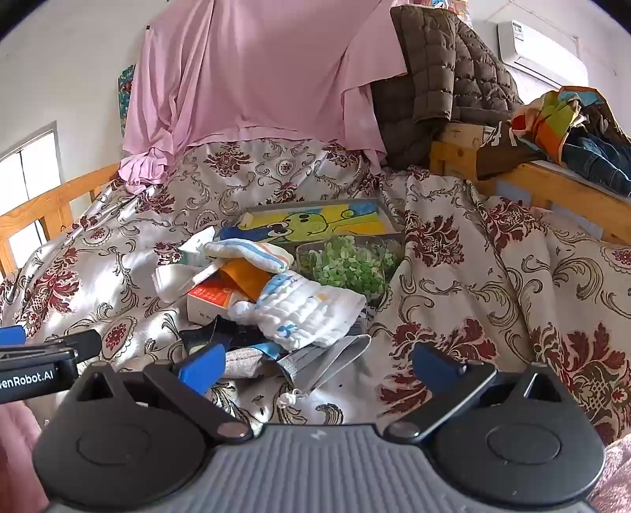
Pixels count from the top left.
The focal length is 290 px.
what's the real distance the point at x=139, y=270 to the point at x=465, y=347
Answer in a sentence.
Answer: I'd say 20.1 in.
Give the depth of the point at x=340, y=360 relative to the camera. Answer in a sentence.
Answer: The depth is 10.5 in.
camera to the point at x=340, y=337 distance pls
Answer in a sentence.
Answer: I'd estimate 11.8 in.
